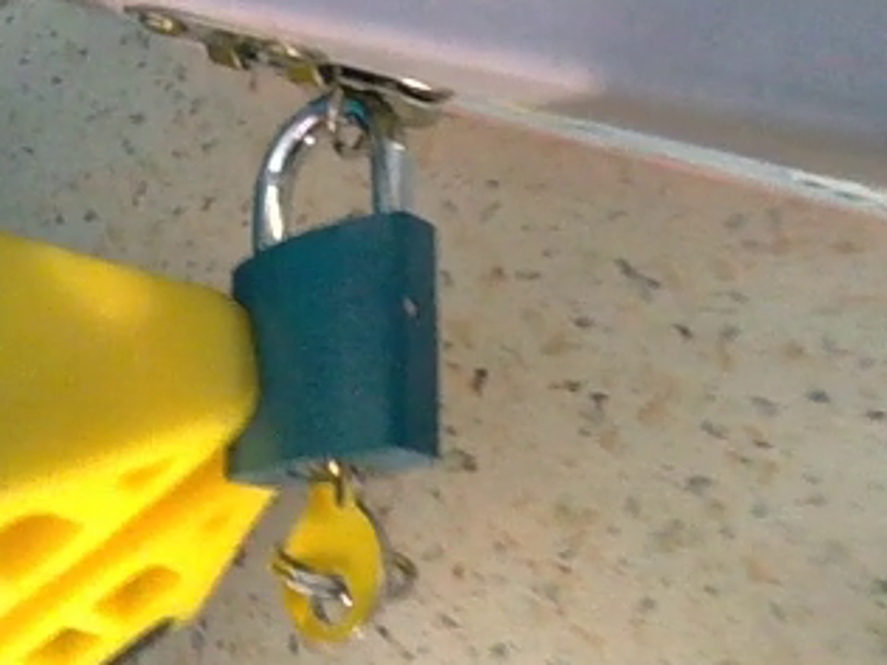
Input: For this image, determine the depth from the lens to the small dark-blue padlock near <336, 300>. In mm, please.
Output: 109 millimeters
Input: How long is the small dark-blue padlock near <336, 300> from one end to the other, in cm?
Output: 3.8 centimeters
